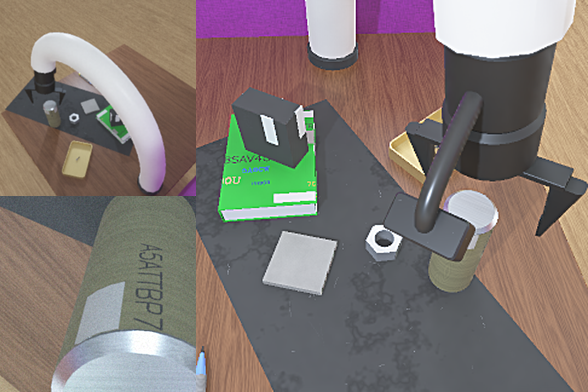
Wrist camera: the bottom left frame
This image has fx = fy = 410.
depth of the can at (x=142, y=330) 11.0 centimeters
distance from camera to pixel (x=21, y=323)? 28.2 centimeters
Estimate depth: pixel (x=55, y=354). 29.4 centimeters
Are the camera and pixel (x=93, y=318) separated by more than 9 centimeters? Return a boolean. true
